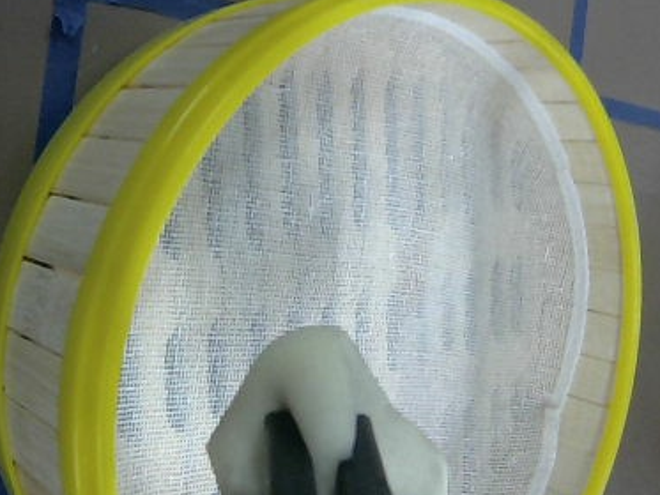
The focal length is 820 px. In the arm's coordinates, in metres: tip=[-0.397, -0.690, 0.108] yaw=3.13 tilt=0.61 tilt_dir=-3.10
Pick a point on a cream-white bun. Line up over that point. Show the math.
Cream-white bun: pixel (312, 400)
Spot straight below the gripper: (135, 366)
Error right in the picture ≈ -0.005 m, ignoring height (the point only appears right of the landing spot because of the viewpoint)
Error up in the picture ≈ 0.016 m, ignoring height (the point only appears below the landing spot because of the viewpoint)
Picture right, in the arm's axes = (cos(yaw), sin(yaw)) = (cos(3.13), sin(3.13)) = (-1.000, 0.012)
Picture up, in the arm's axes = (-sin(yaw), cos(yaw)) = (-0.012, -1.000)
Move = error right * picture right + error up * picture up = -0.005 * (-1.000, 0.012) + 0.016 * (-0.012, -1.000) = (0.005, -0.016) m
New position = tip + move = (-0.397, -0.690) + (0.005, -0.016) = (-0.392, -0.706) m
Length of the move = sqrt(0.005^2 + (-0.016)^2) = 0.017 m
Already lined up (within 0.02 m)? 0.017 < 0.02, so yes
